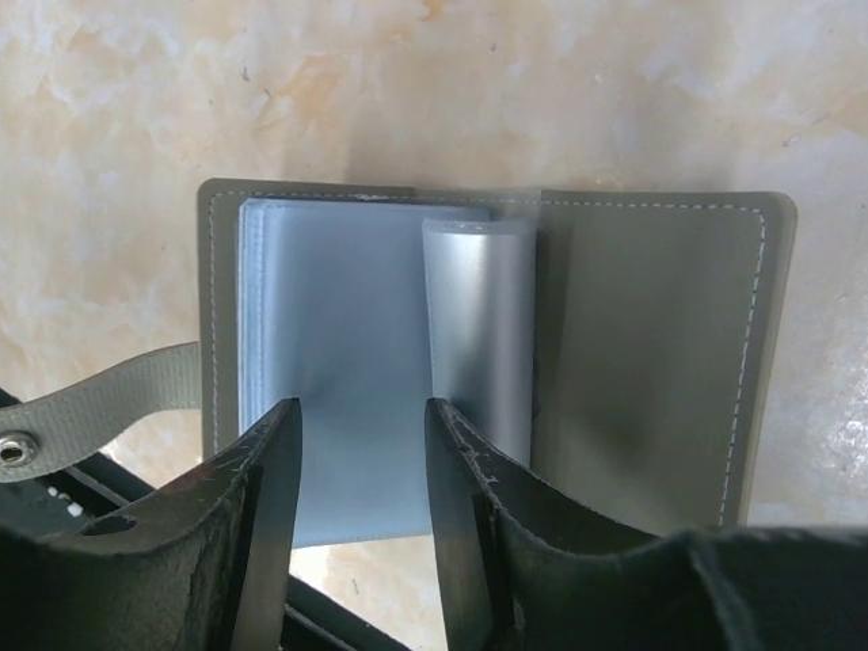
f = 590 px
In the left-right direction, the strap is displaced from the claw by 6.9 centimetres left.
The image puts the strap at a depth of 13.8 centimetres.
